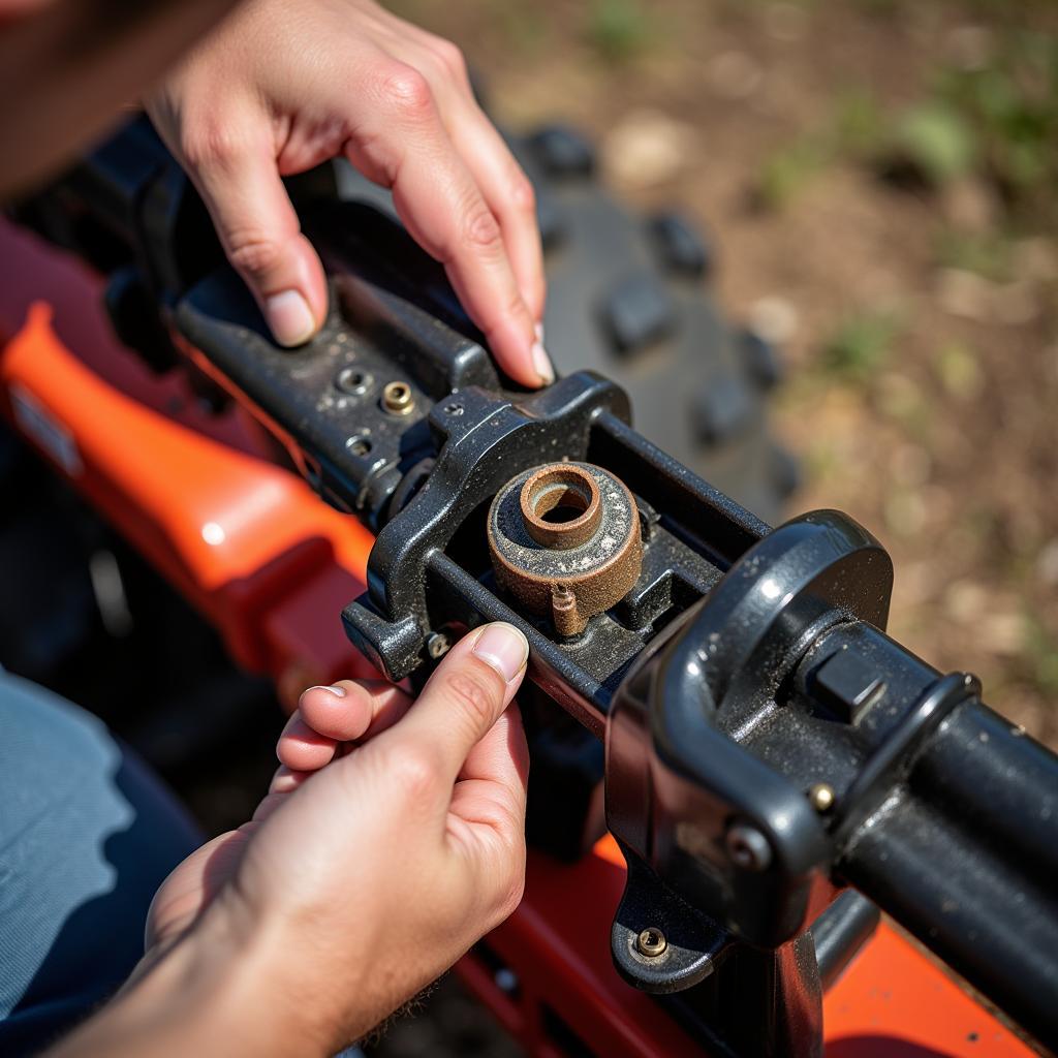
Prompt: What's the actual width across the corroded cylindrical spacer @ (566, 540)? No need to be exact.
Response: 4 cm.

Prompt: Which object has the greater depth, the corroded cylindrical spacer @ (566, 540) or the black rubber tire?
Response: The black rubber tire.

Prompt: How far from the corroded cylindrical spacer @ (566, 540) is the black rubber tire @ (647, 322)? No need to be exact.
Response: 19 cm.

